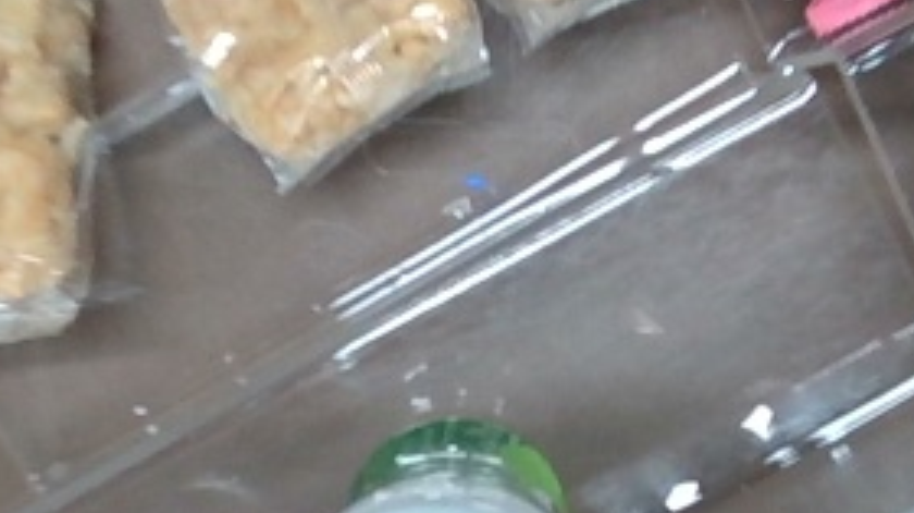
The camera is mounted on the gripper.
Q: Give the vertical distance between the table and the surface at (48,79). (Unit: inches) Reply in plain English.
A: It's 1.2 inches up.
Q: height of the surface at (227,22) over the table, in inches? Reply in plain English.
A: Its height is 1.3 inches.
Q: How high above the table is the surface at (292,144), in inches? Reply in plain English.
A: It's 1.8 inches up.
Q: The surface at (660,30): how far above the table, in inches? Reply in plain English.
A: Its height is 0.0 inches.
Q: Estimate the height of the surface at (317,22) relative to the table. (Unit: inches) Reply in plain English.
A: It's 1.7 inches up.
